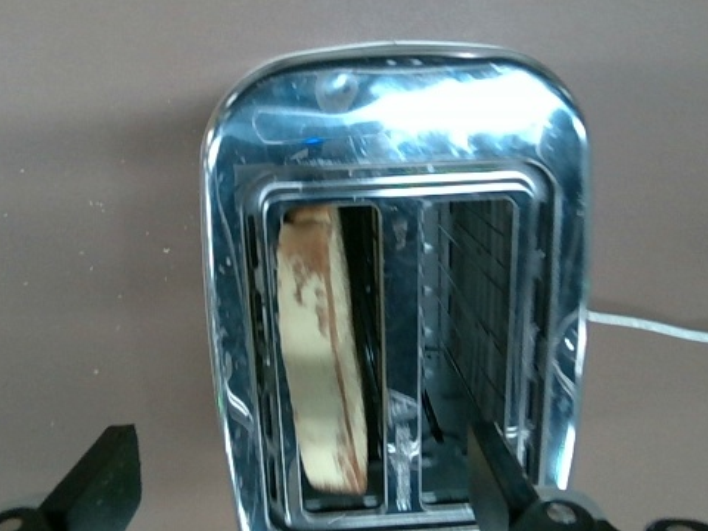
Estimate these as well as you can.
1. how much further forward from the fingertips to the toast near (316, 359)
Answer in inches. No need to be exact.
2 inches
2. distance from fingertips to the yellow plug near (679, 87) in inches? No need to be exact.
not in view
